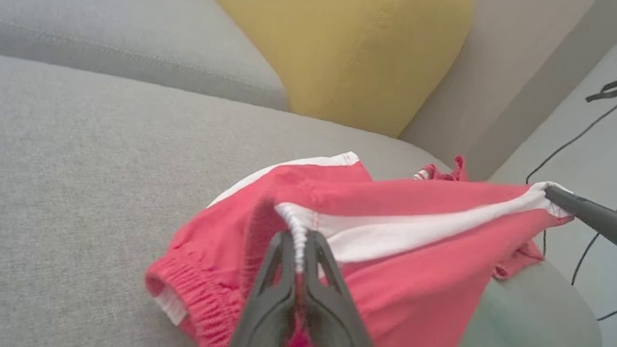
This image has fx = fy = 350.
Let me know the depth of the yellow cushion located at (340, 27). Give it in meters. It's about 0.701 meters away.
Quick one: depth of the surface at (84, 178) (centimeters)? The depth is 21.7 centimeters.
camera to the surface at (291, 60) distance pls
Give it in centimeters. Around 79.7 centimeters.
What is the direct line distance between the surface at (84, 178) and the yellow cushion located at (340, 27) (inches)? That's roughly 23.7 inches.
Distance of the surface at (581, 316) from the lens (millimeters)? Roughly 513 millimeters from the viewpoint.
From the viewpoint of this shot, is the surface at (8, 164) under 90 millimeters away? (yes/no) No.
